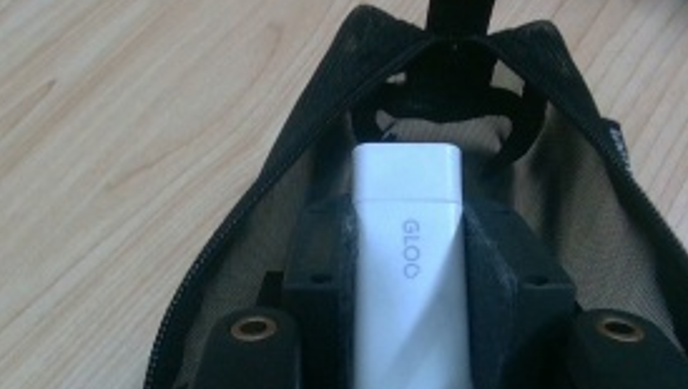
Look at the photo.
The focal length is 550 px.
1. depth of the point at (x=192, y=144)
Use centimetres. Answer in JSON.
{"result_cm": 21}
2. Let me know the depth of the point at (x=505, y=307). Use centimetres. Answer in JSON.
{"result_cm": 8}
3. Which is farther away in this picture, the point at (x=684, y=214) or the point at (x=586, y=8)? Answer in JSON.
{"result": "point at (x=586, y=8)"}
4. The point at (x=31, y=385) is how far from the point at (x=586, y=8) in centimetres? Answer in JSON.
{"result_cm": 25}
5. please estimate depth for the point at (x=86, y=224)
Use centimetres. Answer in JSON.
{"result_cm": 19}
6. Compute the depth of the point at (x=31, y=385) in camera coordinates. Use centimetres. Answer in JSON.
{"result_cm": 17}
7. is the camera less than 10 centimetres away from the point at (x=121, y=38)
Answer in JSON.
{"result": false}
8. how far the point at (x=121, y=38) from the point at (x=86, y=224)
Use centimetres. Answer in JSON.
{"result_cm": 9}
